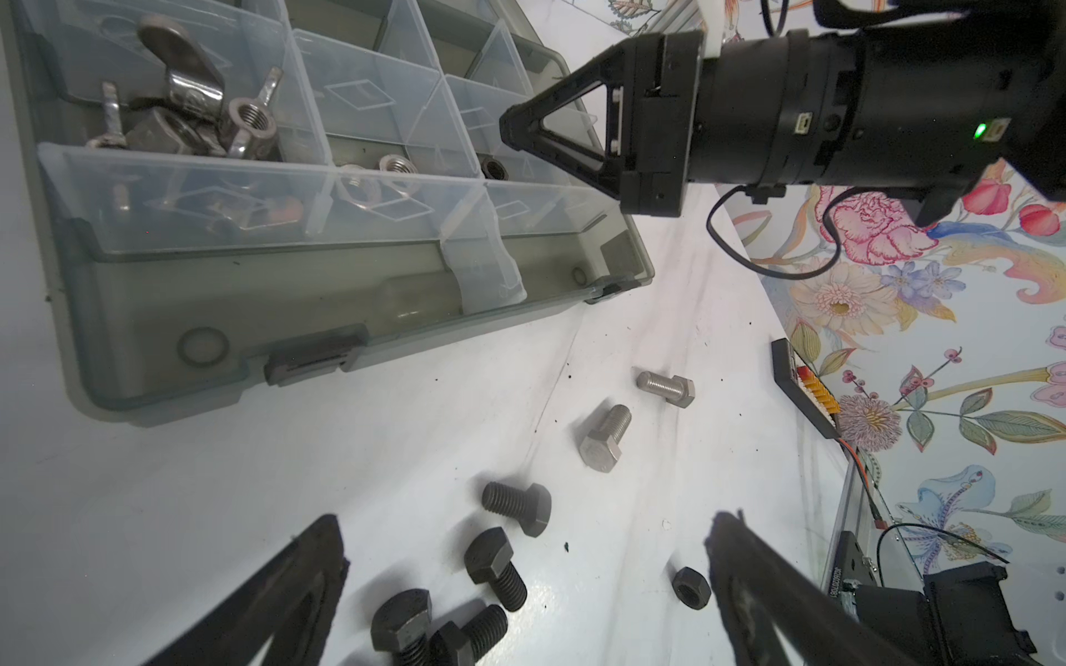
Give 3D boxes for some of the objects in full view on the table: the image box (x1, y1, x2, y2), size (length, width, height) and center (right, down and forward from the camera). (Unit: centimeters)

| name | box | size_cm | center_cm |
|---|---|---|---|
| black hex bolt | [464, 527, 527, 612] | [3.7, 2.0, 2.2] | [-1.8, 10.9, 18.1] |
| black hex bolt | [481, 482, 551, 537] | [3.1, 2.3, 1.9] | [-1.1, 8.7, 19.9] |
| silver hex bolt | [579, 405, 632, 473] | [4.6, 2.3, 2.4] | [4.9, 6.2, 25.7] |

